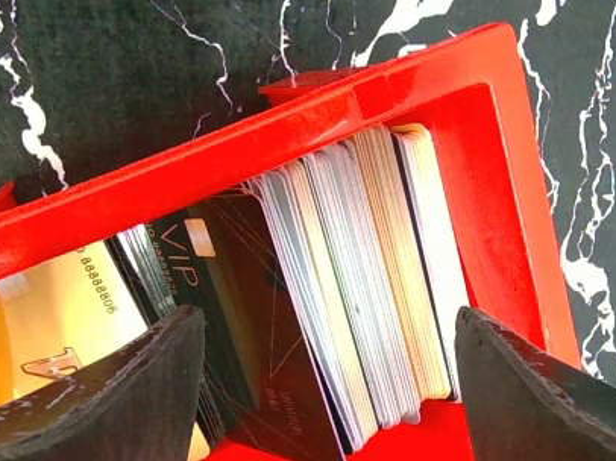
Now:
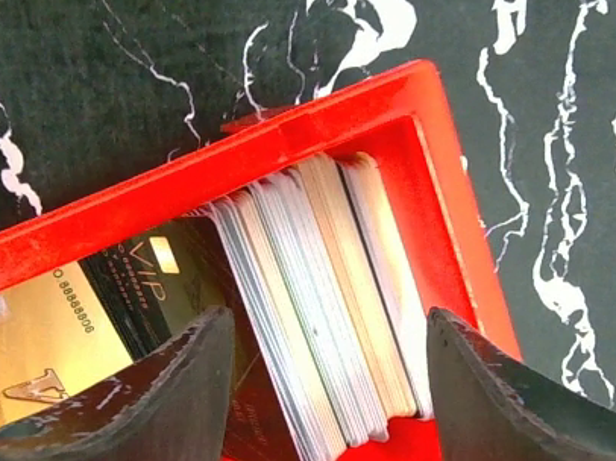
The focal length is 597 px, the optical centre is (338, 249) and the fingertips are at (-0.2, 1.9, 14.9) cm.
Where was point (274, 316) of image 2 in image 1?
[318, 298]
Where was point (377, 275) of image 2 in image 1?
[424, 256]
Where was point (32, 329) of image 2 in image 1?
[53, 307]
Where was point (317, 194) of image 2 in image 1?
[371, 169]
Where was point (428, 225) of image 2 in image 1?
[486, 204]
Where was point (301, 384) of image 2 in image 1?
[340, 368]
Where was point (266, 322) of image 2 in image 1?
[309, 304]
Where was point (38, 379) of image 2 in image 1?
[57, 357]
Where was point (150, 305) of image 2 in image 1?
[180, 290]
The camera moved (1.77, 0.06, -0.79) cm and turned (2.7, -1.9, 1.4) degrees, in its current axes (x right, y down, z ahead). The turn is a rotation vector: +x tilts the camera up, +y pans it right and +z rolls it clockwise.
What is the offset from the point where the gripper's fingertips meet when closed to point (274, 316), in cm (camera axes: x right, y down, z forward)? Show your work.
Match in image 1: (318, 298)
Lens distortion: small
Without the rotation = (318, 298) rotated by (-2.7, 1.9, -1.4) degrees = (339, 327)
Disparity in x = 339 - 274 = 65 px
Pixels from centre = 339 - 338 = 1 px
Depth = (focal length × move right - pixels from centre × move ahead) / disparity = (597 × 1.77 - 1 × (-0.79)) / 65 = (1056.69 - (-0.79)) / 65 = 1057.48 / 65 = 16.3 cm
Right of the camera = (x - centre x) × depth / focal length = (274 - 338) × 16.3 / 597 = -1.7 cm
Down from the camera = (y - centre y) × depth / focal length = (316 - 249) × 16.3 / 597 = 1.8 cm
From the fingertips = (right, down, depth) - fingertips = (-1.7, 1.8, 16.3) - (-0.2, 1.9, 14.9) = (-1.5, -0.1, 1.4) cm
Would the fingertips close on that exact spot? maybe
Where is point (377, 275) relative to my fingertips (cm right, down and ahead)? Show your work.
Match in image 1: (424, 256)
Lens distortion: small
Without the rotation = (424, 256) rotated by (-2.7, 1.9, -1.4) degrees = (445, 282)
Disparity in x = 445 - 377 = 68 px
Pixels from centre = 445 - 338 = 107 px
Depth = (focal length × move right - pixels from centre × move ahead) / disparity = (597 × 1.77 - 107 × (-0.79)) / 68 = (1056.69 - (-84.53)) / 68 = 1141.22 / 68 = 16.8 cm
Right of the camera = (x - centre x) × depth / focal length = (377 - 338) × 16.8 / 597 = 1.1 cm
Down from the camera = (y - centre y) × depth / focal length = (275 - 249) × 16.8 / 597 = 0.7 cm
From the fingertips = (right, down, depth) - fingertips = (1.1, 0.7, 16.8) - (-0.2, 1.9, 14.9) = (1.3, -1.2, 1.9) cm
Would the fingertips close on that exact spot? no
